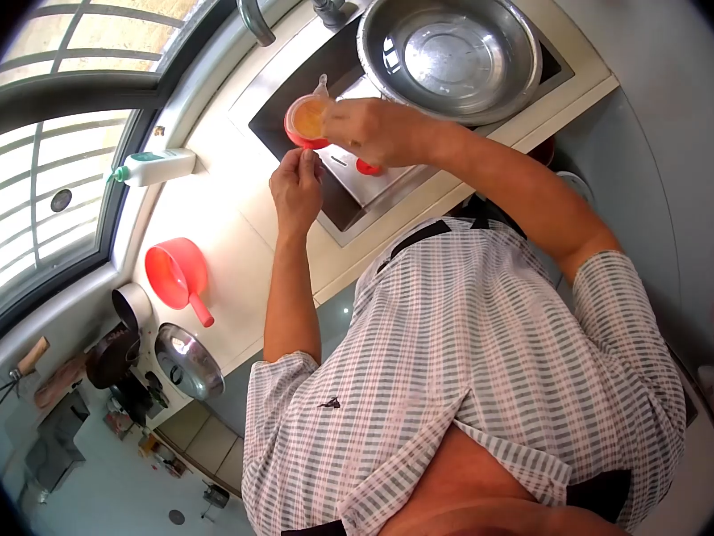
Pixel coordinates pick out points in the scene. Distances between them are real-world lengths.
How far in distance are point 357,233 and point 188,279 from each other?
478mm

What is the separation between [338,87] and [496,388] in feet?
2.538

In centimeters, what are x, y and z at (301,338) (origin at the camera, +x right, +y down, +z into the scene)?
(-8.4, 10.4, 39.6)

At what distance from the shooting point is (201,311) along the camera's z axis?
2.097 ft

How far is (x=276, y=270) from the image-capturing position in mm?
394

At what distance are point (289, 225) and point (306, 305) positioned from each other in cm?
12.4

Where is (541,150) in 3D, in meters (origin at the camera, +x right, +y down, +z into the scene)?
(0.755, -0.490, 0.871)

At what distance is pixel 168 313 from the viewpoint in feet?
3.032

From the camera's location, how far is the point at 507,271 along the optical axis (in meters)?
0.274

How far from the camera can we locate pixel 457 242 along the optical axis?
1.113 feet

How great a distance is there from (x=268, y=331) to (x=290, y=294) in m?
0.074

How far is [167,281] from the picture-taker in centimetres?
74.7

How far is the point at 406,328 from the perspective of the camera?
0.849ft

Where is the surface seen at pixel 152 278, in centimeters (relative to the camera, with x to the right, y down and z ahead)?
(-66.6, 2.9, 71.2)

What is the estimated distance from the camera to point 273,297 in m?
0.403

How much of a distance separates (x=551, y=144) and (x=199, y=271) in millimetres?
1372

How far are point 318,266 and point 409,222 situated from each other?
0.784ft

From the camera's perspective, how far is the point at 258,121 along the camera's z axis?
0.541 m
